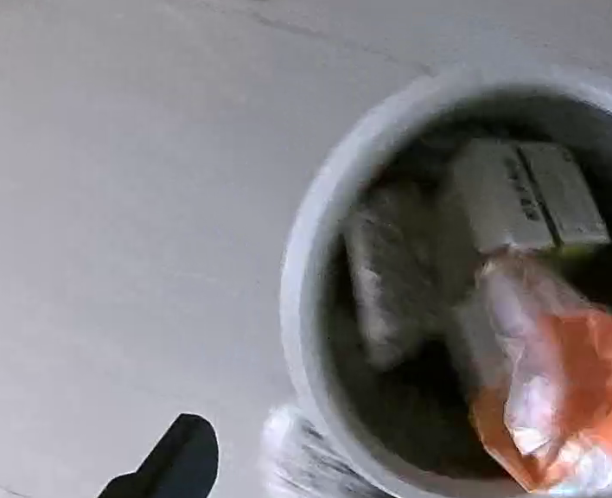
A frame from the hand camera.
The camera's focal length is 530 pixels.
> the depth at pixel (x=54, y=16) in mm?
Approx. 462 mm.
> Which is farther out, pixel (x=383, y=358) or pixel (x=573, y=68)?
Pixel (x=383, y=358).
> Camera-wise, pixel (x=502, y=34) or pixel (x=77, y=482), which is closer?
Pixel (x=502, y=34).
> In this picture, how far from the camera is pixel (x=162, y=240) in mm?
Approx. 504 mm.
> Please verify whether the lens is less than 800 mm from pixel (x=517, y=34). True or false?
True.
